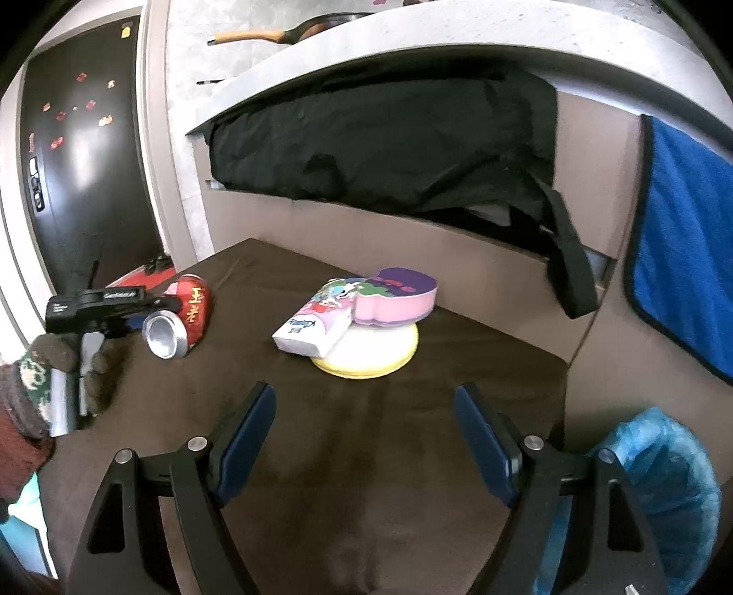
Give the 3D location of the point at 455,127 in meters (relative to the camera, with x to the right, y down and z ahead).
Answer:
(0.081, -0.163, 0.204)

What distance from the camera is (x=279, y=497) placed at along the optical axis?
15.8 cm

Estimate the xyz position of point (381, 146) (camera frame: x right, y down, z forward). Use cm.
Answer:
(1.8, -17.2, 26.0)

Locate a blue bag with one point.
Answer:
(659, 485)

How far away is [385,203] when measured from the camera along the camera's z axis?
30.7 cm

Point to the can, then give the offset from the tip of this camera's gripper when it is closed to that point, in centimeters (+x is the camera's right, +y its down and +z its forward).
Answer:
[183,320], offset (-20.7, -2.4, 14.3)

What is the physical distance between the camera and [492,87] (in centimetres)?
16.3

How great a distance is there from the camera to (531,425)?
0.623ft

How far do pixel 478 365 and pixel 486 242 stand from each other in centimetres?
11.9

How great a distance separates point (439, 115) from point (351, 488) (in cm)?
31.4

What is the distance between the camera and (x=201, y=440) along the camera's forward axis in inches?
2.72

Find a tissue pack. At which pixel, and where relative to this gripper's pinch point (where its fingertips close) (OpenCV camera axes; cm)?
(316, 327), offset (-4.4, -2.1, 11.9)

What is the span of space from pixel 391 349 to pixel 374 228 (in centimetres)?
16.5

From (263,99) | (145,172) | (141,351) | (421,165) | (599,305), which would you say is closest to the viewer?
(599,305)

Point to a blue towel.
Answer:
(683, 256)

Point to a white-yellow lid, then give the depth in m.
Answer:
(371, 357), 0.245 m

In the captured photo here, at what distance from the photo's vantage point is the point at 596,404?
0.224 metres

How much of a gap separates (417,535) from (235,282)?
39.9cm

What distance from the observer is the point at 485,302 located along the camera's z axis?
11.15 inches

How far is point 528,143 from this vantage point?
6.60 inches

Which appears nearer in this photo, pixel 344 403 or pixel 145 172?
pixel 344 403

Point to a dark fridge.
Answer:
(82, 160)

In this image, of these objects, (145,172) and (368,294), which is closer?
(368,294)
